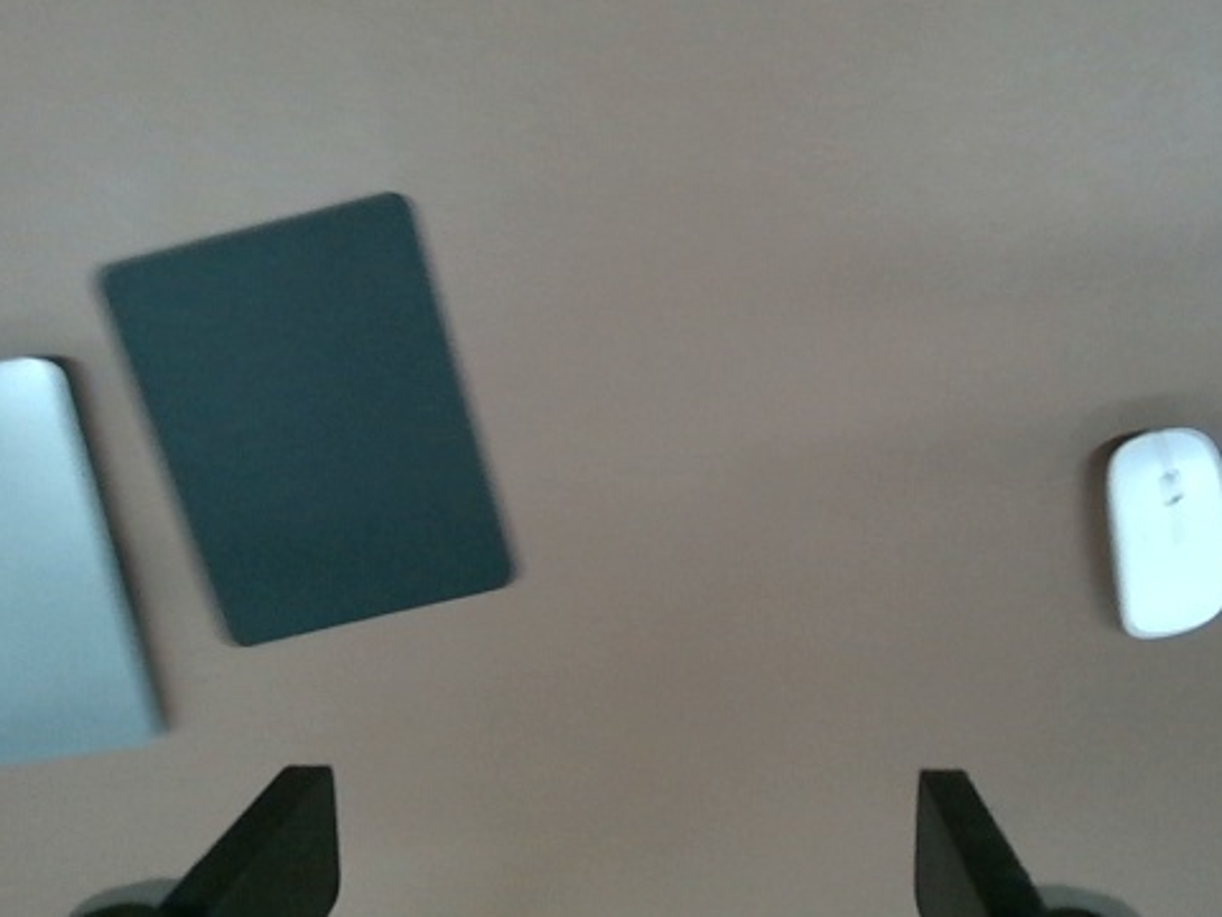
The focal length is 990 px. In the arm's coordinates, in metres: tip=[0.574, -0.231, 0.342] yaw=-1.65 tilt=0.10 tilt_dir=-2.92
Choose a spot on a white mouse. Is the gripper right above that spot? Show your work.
White mouse: pixel (1169, 482)
Going straight down, the gripper lands at: (646, 443)
Offset right in the picture ≈ 0.264 m
Offset up in the picture ≈ -0.021 m
Picture right, in the arm's axes = (cos(yaw), sin(yaw)) = (cos(-1.65), sin(-1.65)) = (-0.079, -0.997)
Picture up, in the arm's axes = (-sin(yaw), cos(yaw)) = (0.997, -0.079)
Move = offset right × picture right + offset up × picture up = 0.264 × (-0.079, -0.997) + (-0.021) × (0.997, -0.079) = (-0.042, -0.262) m
Goal = tip + move = (0.574, -0.231) + (-0.042, -0.262) = (0.532, -0.493) m
Length of the move = √((-0.042)² + (-0.262)²) = 0.265 m
Lined up (within 0.02 m)? 0.265 ≥ 0.02, so no
